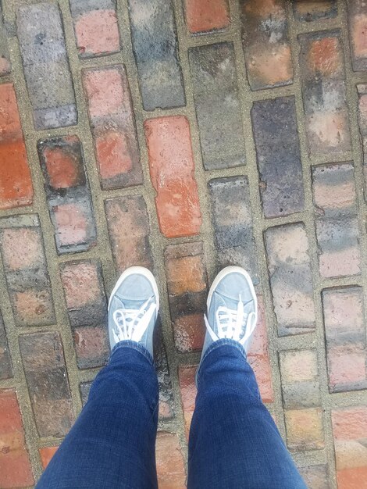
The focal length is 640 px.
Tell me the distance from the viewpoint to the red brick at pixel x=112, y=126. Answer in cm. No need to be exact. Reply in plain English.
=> The camera is 113 cm from the red brick at pixel x=112, y=126.
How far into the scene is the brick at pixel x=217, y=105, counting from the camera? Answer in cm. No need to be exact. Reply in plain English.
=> It's about 112 cm away.
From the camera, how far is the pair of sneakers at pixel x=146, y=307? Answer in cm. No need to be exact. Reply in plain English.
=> Estimated at 118 cm.
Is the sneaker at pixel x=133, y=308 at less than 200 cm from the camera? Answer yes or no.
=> Yes
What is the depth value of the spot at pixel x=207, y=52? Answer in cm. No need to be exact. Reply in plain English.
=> Roughly 111 cm.
